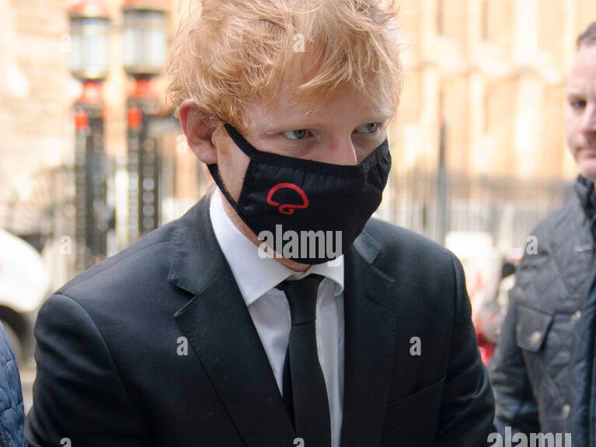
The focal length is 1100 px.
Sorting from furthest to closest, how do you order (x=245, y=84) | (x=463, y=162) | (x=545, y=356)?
(x=463, y=162), (x=545, y=356), (x=245, y=84)

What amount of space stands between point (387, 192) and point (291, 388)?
56.9ft

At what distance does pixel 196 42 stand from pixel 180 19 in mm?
116

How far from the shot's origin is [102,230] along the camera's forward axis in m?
12.9

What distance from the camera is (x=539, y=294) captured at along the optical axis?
3032 millimetres

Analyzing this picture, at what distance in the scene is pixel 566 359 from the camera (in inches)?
112

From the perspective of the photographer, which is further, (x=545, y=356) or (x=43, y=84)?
(x=43, y=84)

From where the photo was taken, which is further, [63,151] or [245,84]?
[63,151]

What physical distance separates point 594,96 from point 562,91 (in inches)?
1168

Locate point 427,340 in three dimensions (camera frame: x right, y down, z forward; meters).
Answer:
(0.23, 0.20, 1.93)

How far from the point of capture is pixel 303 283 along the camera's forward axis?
6.03ft

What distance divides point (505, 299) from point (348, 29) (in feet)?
22.4

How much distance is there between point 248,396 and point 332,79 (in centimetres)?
52

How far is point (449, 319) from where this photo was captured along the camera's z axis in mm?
1963

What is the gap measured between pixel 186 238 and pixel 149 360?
255mm

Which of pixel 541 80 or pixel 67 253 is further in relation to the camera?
pixel 541 80

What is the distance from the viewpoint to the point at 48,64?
18313 mm

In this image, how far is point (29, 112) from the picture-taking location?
1794 cm

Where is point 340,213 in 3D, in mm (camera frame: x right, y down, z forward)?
(70, -16, 1812)

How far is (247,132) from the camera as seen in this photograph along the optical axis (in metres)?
1.81

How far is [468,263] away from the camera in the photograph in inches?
427

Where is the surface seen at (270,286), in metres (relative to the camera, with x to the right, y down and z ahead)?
(-0.05, 0.11, 1.85)

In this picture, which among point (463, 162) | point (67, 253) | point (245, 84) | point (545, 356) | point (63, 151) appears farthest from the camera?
point (463, 162)
